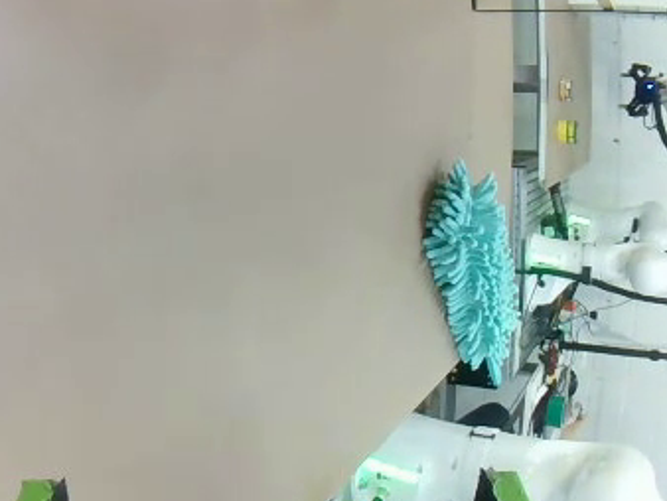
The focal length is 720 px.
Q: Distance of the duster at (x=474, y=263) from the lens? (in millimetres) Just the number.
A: 715
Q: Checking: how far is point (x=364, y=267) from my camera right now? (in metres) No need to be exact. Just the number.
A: 0.55
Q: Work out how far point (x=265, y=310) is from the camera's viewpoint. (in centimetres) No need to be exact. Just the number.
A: 42
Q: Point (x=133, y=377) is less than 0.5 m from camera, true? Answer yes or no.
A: Yes
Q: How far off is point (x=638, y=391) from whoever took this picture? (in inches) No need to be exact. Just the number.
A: 106
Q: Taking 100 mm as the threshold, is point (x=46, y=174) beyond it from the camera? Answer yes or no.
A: Yes
